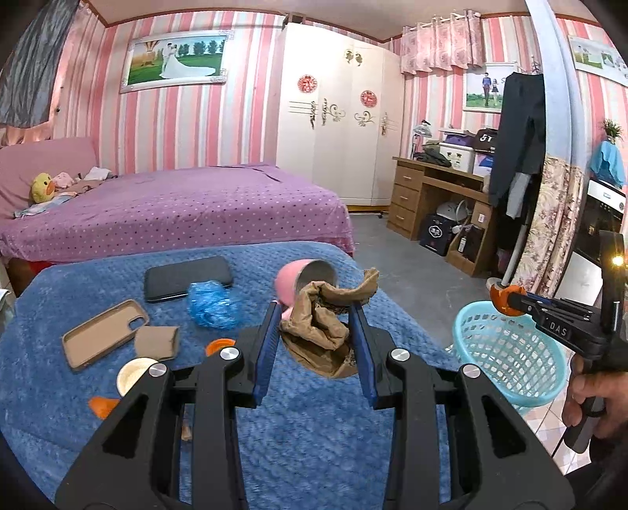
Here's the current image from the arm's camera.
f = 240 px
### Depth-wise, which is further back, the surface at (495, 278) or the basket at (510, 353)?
The surface at (495, 278)

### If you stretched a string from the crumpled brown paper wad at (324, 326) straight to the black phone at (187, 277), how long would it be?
32.7 centimetres

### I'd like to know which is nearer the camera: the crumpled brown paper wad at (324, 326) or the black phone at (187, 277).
The crumpled brown paper wad

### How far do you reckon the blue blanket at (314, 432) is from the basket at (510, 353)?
44.5 centimetres

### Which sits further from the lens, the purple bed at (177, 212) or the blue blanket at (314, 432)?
The purple bed

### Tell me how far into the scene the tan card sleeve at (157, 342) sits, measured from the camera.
21.7 centimetres

